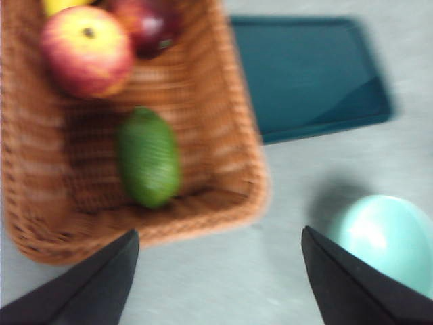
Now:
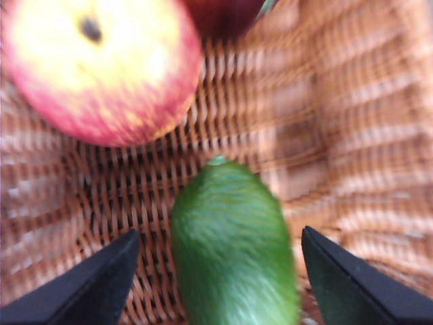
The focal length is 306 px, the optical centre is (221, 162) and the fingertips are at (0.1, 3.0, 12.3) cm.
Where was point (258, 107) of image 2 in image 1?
[161, 97]
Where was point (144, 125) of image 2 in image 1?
[105, 79]
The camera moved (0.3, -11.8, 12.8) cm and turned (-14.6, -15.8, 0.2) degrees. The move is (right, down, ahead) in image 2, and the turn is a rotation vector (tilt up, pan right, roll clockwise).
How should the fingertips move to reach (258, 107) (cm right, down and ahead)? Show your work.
Match in image 1: (161, 97)
Lens distortion: small
Without the rotation = (161, 97) rotated by (14.6, 15.8, -0.2) degrees = (245, 10)
Disparity in y = 10 − 107 = -97 px
Pixels from centre = 10 − 162 = -152 px
Depth = (focal length × move down − pixels from centre × move ahead) / disparity = (306 × (-11.8) − (-152) × 12.8) / (-97) = (-3610.8 − (-1945.6)) / (-97) = -1665.2 / (-97) = 17.2 cm
Right of the camera = (x − centre x) × depth / focal length = (258 − 221) × 17.2 / 306 = 2.1 cm
Down from the camera = (y − centre y) × depth / focal length = (107 − 162) × 17.2 / 306 = -3.1 cm
Offset = (right, down, depth) − fingertips = (2.1, -3.1, 17.2) − (0.1, 3.0, 12.3) = (2.0, -6.1, 4.9) cm
Between the fingers? no
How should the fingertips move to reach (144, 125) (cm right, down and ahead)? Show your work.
Match in image 1: (105, 79)
Lens distortion: small
Without the rotation = (105, 79) rotated by (14.6, 15.8, -0.2) degrees = (187, -4)
Disparity in y = -4 − 125 = -129 px
Pixels from centre = -4 − 162 = -166 px
Depth = (focal length × move down − pixels from centre × move ahead) / disparity = (306 × (-11.8) − (-166) × 12.8) / (-129) = (-3610.8 − (-2124.8)) / (-129) = -1486 / (-129) = 11.5 cm
Right of the camera = (x − centre x) × depth / focal length = (144 − 221) × 11.5 / 306 = -2.9 cm
Down from the camera = (y − centre y) × depth / focal length = (125 − 162) × 11.5 / 306 = -1.4 cm
Offset = (right, down, depth) − fingertips = (-2.9, -1.4, 11.5) − (0.1, 3.0, 12.3) = (-3.0, -4.4, -0.8) cm
Between the fingers? no
